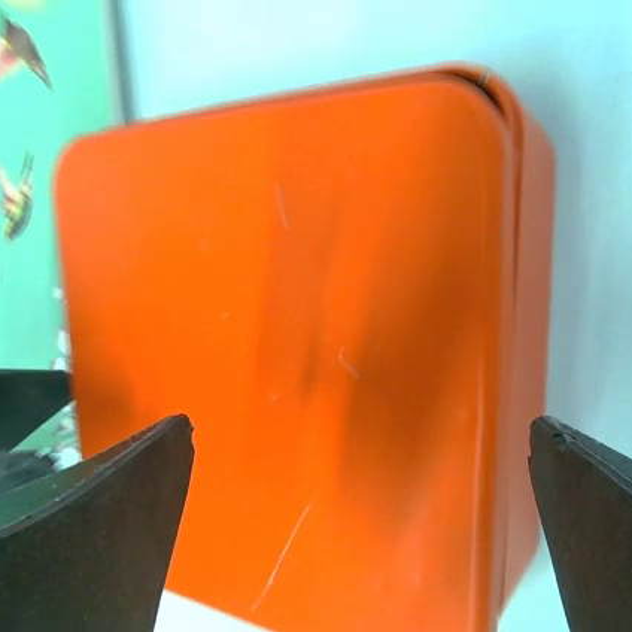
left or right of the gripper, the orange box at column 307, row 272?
Left
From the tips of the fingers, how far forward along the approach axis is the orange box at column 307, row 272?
Roughly 2.2 inches
